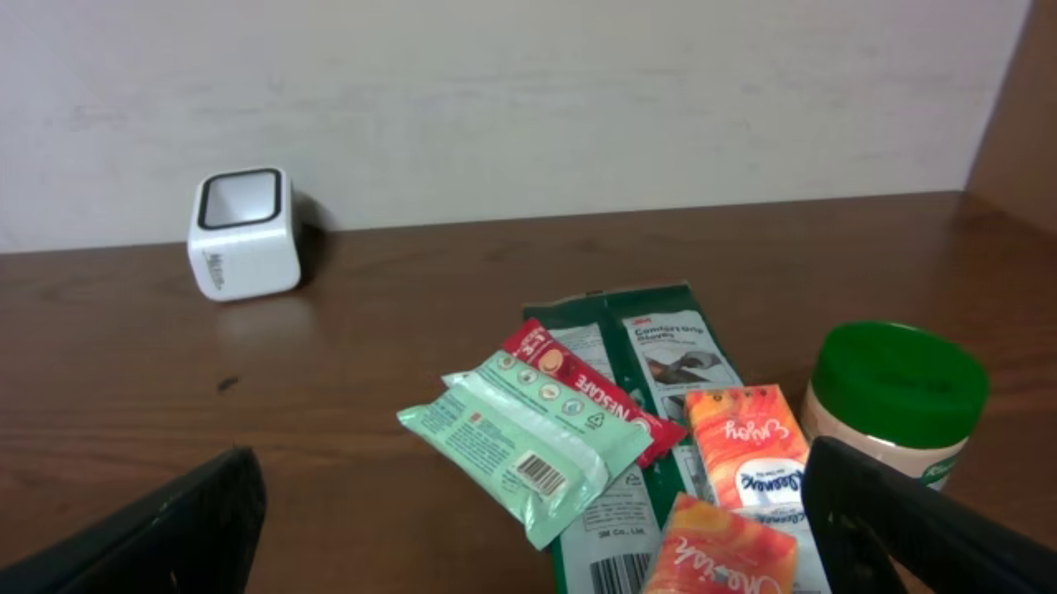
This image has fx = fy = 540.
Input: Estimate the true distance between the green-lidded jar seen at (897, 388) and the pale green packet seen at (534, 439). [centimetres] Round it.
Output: 18 centimetres
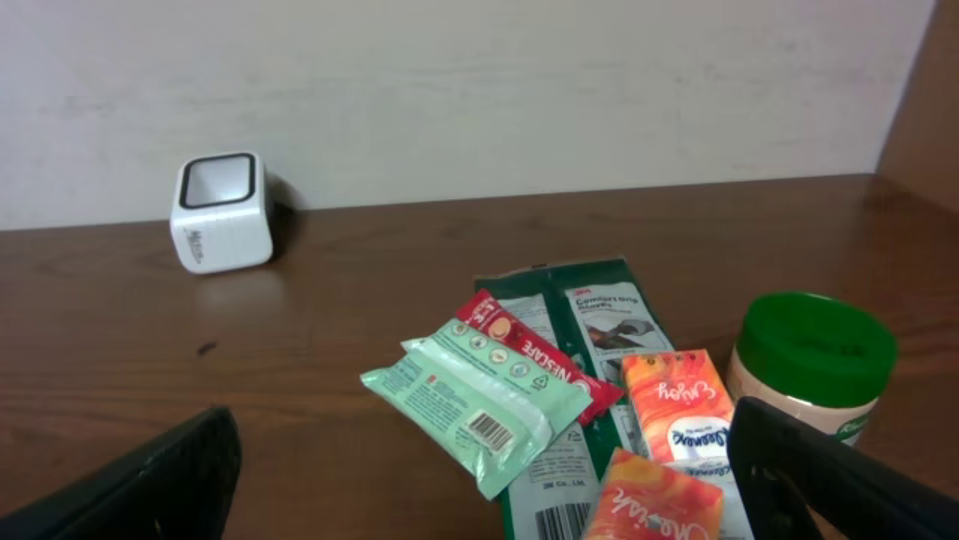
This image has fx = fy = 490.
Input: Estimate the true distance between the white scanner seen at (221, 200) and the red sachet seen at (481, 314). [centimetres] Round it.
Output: 30 centimetres
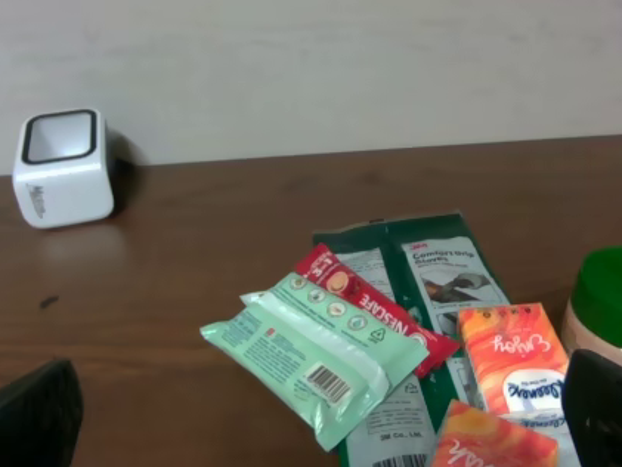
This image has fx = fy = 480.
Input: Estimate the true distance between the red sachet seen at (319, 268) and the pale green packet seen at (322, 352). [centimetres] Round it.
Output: 10 centimetres
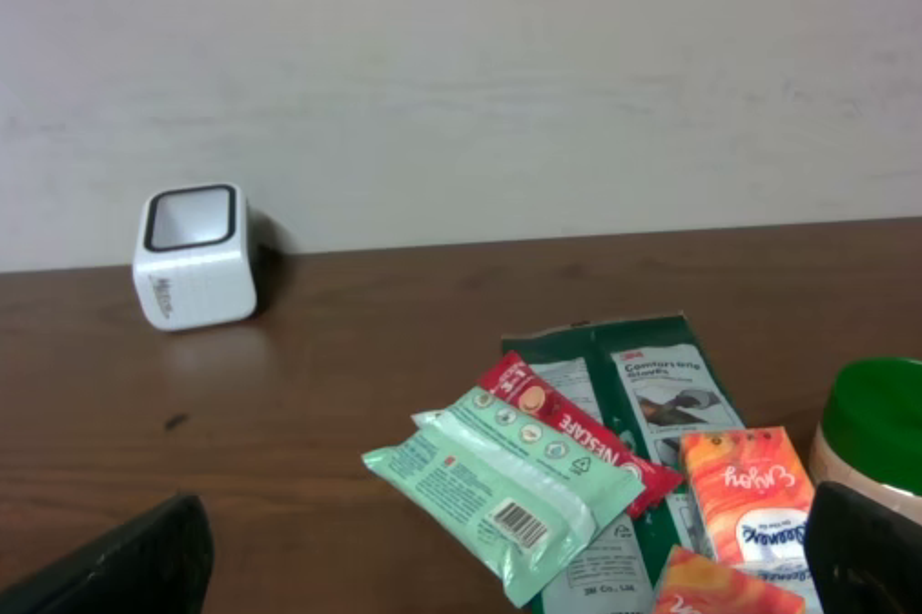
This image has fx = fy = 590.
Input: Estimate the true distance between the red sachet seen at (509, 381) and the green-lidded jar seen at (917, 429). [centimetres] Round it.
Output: 22 centimetres
